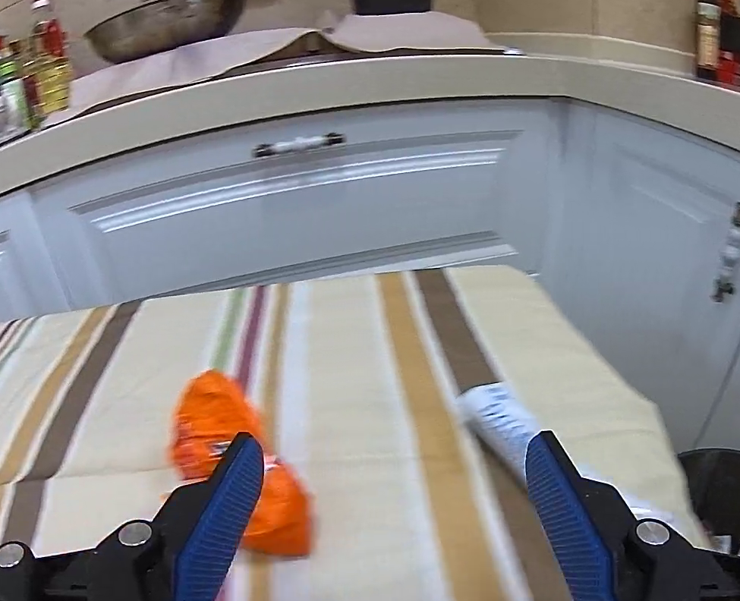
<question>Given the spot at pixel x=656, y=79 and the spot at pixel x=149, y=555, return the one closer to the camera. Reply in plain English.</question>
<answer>For the spot at pixel x=656, y=79 versus the spot at pixel x=149, y=555, closer to the camera is the spot at pixel x=149, y=555.</answer>
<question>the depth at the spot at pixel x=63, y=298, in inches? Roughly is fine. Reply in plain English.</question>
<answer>The photo places the spot at pixel x=63, y=298 at a depth of 24in.</answer>
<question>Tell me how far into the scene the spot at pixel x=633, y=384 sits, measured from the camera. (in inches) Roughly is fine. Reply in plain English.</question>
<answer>Judging by eye, the spot at pixel x=633, y=384 is 25in from the camera.</answer>
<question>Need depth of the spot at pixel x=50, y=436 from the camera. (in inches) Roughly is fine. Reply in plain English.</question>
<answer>The distance from the camera to the spot at pixel x=50, y=436 is 10in.</answer>
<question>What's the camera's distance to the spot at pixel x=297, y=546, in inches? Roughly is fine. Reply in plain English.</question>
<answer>Looking through the camera, the spot at pixel x=297, y=546 is about 7in away.</answer>
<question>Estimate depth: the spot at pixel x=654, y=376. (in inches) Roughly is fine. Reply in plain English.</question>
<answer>In this image, the depth of the spot at pixel x=654, y=376 is roughly 23in.</answer>
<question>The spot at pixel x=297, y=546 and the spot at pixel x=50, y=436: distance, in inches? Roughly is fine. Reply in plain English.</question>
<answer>Taking depth into account, the spot at pixel x=297, y=546 and the spot at pixel x=50, y=436 are 8in apart.</answer>
